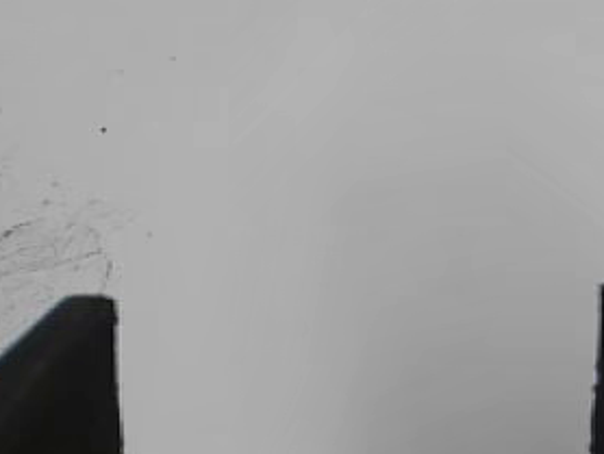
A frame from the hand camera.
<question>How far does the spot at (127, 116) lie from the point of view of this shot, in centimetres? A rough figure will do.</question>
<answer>It's 44 centimetres away.</answer>
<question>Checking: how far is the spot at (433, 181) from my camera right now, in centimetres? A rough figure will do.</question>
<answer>Estimated at 41 centimetres.</answer>
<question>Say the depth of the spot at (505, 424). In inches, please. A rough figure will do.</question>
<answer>Close to 14 inches.</answer>
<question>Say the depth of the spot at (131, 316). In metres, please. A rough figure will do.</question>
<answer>Estimated at 0.39 metres.</answer>
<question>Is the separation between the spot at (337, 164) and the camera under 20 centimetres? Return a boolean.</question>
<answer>False</answer>
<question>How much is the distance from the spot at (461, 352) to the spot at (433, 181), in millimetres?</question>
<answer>It comes to 72 millimetres.</answer>
